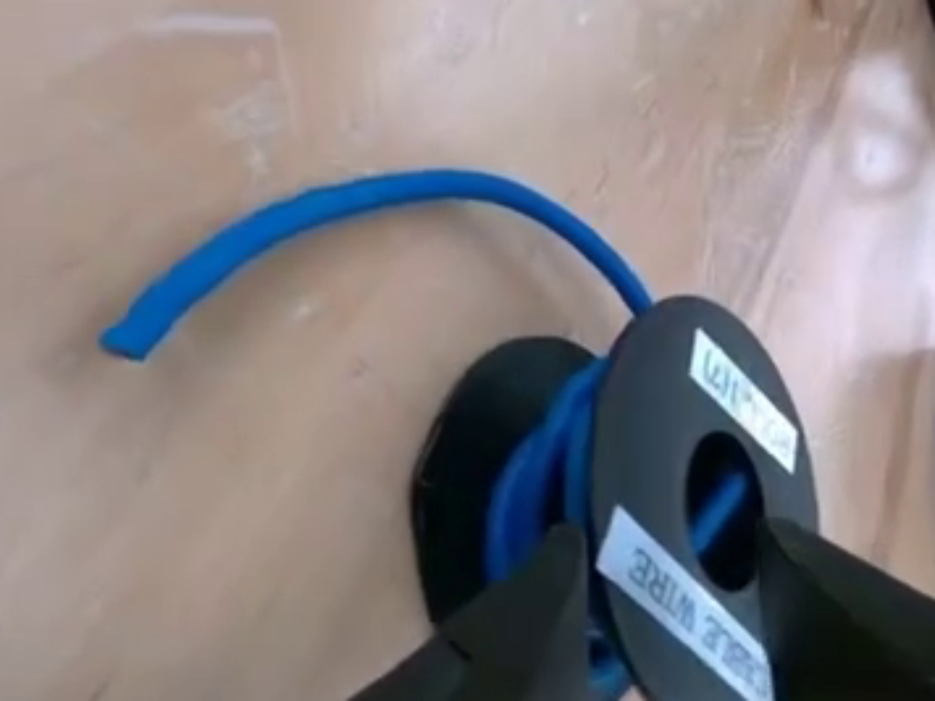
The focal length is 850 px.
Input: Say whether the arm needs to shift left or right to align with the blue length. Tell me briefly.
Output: Going by the photo, left.
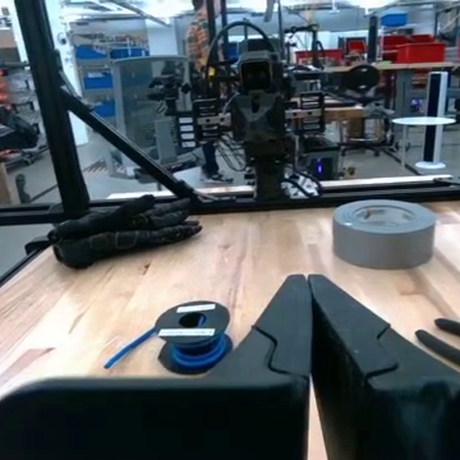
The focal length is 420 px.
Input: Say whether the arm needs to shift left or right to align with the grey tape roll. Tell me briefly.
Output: Going by the photo, right.
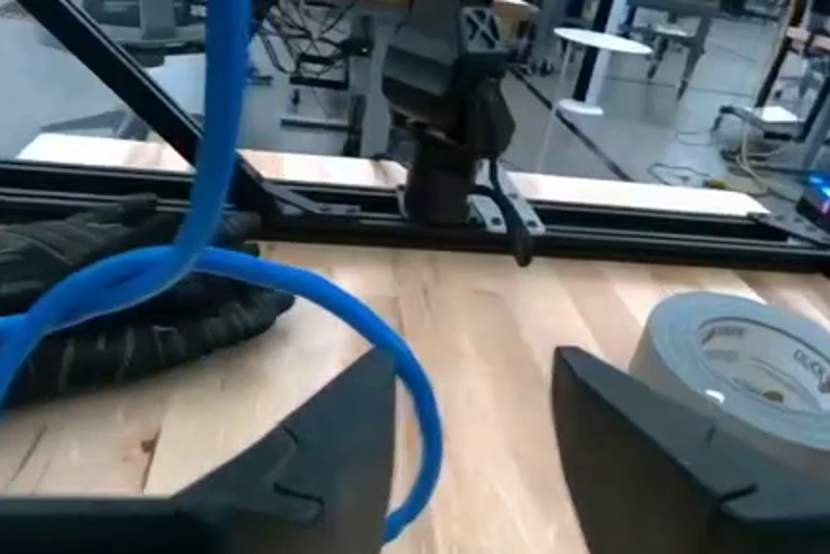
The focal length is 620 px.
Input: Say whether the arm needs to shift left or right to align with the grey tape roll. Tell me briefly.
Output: Going by the photo, right.
